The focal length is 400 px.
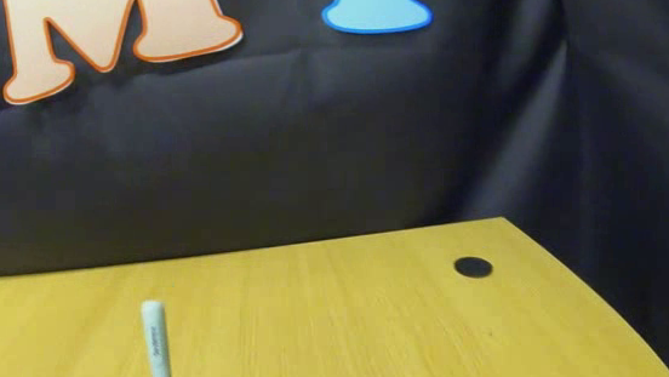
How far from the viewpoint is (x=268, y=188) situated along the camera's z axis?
0.57 meters

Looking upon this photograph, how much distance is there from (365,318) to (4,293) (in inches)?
23.22

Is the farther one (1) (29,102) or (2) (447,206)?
(2) (447,206)

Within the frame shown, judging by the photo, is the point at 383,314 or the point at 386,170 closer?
the point at 383,314

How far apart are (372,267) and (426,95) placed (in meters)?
0.30

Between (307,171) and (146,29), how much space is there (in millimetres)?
330

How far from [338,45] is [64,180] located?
46.8cm

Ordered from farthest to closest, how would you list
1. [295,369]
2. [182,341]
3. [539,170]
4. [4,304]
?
[539,170]
[4,304]
[182,341]
[295,369]

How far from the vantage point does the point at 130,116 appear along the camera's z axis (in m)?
0.49

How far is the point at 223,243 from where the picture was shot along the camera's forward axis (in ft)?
1.92

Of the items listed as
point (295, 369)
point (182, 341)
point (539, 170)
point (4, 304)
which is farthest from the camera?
point (539, 170)

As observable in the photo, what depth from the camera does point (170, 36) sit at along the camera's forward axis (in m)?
0.47

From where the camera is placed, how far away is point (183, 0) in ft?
1.50

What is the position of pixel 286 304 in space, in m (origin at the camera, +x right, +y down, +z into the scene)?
(-0.054, 0.157, 0.444)

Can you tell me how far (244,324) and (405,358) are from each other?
187 millimetres

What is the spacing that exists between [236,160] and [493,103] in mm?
433

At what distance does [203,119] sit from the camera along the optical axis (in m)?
0.52

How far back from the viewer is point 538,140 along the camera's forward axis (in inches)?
25.24

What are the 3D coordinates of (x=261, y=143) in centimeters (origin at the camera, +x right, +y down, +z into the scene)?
(-10.1, -7.3, 54.5)

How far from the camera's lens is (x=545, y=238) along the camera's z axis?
0.71m

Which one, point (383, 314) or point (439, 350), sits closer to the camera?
point (439, 350)

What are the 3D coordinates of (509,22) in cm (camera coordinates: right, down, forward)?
(32.3, -33.3, 57.2)

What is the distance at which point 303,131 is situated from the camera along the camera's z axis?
55.2 cm
